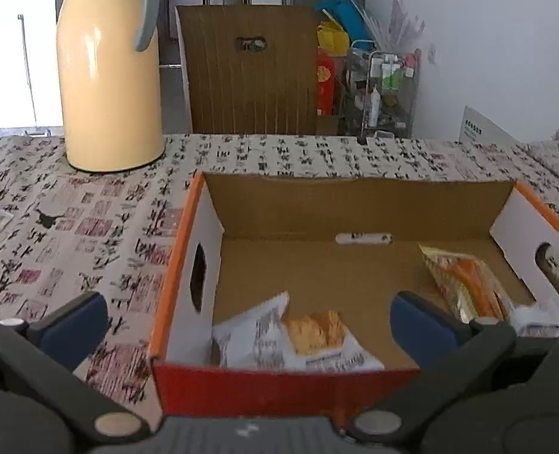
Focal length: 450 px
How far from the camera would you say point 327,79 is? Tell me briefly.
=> Somewhere near 188.7 cm.
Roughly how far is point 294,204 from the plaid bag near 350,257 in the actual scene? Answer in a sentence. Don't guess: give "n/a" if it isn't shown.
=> n/a
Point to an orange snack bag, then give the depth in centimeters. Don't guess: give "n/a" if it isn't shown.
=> 467,282, 34.0 cm
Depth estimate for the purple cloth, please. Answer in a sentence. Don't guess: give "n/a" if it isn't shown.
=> n/a
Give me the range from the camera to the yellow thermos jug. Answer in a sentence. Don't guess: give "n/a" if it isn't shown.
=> It's roughly 47.0 cm from the lens.
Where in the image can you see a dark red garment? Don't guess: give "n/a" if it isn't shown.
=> n/a
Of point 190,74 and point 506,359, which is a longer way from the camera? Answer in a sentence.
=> That's point 190,74.
